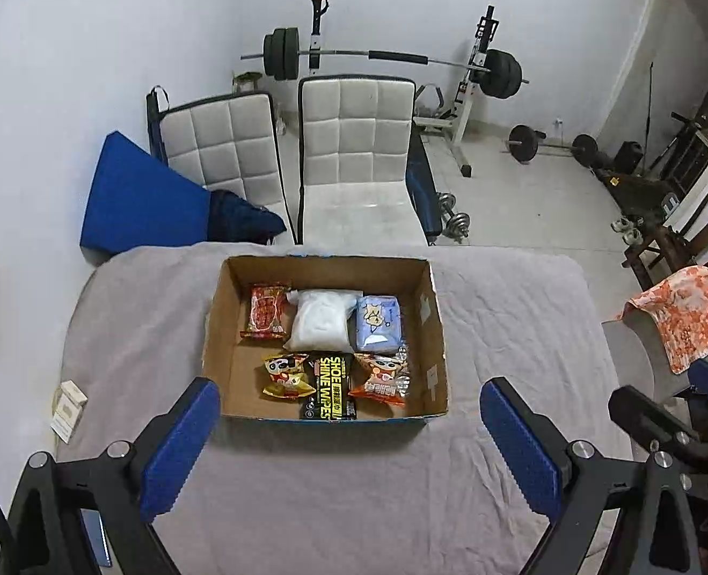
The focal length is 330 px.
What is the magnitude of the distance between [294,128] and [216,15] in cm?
107.5

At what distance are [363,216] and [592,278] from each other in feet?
4.98

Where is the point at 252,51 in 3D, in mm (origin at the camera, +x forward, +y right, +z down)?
(1546, -613, -1432)

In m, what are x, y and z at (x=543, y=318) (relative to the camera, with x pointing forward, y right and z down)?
(0.600, 0.393, 0.066)

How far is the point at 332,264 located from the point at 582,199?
2.42 meters

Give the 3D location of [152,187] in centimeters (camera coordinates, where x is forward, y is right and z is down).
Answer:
(70.7, -52.0, -25.9)

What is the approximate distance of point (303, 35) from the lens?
4.919 ft

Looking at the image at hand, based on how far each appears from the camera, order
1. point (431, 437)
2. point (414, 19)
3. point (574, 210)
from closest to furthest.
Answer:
point (431, 437) → point (414, 19) → point (574, 210)

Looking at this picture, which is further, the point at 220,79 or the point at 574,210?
the point at 574,210

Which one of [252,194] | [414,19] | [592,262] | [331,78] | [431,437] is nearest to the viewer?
[431,437]

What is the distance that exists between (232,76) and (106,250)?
1.52 meters

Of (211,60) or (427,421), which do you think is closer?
(427,421)

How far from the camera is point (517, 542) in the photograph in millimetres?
369

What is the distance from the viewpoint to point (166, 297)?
0.55 metres

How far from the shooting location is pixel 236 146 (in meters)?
0.93

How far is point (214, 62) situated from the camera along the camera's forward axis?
1206 millimetres

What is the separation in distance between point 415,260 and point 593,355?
45.7 centimetres

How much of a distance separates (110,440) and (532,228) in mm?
2123

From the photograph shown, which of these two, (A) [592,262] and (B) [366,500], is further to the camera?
(A) [592,262]

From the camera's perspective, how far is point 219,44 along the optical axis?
1190 mm

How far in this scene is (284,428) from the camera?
0.46 meters

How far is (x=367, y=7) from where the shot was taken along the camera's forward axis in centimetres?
141.6

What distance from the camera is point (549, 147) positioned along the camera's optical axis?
235.7 centimetres
